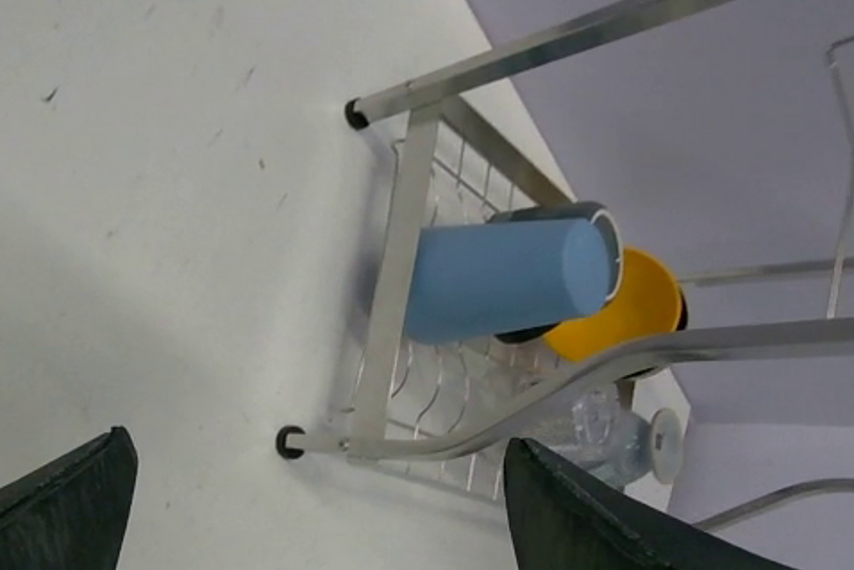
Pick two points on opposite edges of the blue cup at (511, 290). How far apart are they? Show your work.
True size ~ 7.5 cm
Endpoints: (501, 219), (517, 332)
Size in the image = sqrt((517 - 501)**2 + (332 - 219)**2) = 114 px
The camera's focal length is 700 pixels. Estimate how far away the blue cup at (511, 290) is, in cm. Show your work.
Distance from the camera = focal length * true size / size in the image = 700 * 7.5 / 114 = 46.1 cm
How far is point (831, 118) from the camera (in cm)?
60.3
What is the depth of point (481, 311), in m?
0.456
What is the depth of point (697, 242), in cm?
77.2
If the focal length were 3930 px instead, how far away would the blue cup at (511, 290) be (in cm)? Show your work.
Distance from the camera = focal length * true size / size in the image = 3930 * 7.5 / 114 = 258.6 cm
